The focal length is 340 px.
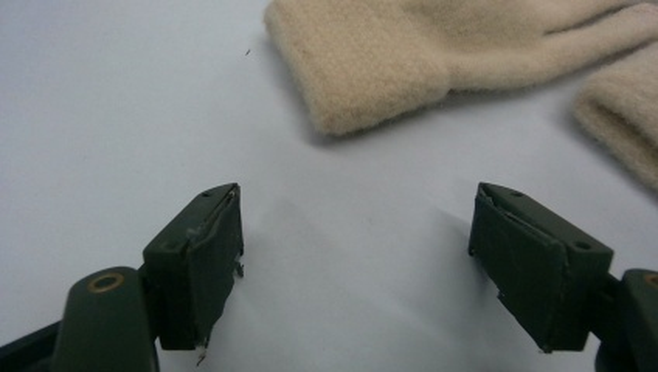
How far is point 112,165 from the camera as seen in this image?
0.123m

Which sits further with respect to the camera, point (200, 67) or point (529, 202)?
point (200, 67)

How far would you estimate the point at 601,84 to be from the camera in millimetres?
118

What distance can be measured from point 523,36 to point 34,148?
0.194 m

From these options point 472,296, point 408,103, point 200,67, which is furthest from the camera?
point 200,67

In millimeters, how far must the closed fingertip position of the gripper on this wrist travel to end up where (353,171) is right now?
14

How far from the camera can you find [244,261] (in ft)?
0.344

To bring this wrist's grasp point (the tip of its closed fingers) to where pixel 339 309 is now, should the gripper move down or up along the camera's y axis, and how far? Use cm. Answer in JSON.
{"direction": "down", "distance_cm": 2.9}

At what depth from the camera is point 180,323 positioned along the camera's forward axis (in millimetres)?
64

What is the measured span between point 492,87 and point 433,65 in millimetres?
27

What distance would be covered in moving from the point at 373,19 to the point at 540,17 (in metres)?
0.070

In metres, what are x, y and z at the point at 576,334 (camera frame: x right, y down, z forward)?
(0.047, 0.028, 0.063)

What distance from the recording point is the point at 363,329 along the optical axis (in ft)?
0.311

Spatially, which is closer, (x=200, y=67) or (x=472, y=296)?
(x=472, y=296)

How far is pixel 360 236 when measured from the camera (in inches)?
4.27

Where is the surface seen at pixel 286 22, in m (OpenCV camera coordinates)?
(-0.017, -0.065, 0.133)

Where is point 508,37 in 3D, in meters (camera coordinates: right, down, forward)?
(0.071, -0.058, 0.132)

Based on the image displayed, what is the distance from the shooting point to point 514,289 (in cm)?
7.3

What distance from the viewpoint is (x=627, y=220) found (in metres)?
0.110

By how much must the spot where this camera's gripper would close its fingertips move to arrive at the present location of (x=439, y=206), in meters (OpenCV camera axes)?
(0.029, 0.001, 0.001)

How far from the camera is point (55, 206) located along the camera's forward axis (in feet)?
0.374

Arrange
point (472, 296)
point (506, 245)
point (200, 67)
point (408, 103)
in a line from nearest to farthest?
1. point (506, 245)
2. point (472, 296)
3. point (408, 103)
4. point (200, 67)

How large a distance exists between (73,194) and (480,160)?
145 millimetres

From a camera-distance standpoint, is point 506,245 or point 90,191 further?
point 90,191

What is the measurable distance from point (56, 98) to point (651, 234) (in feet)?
0.739

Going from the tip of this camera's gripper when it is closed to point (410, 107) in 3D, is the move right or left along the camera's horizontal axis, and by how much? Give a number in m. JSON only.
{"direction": "right", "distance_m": 0.021}
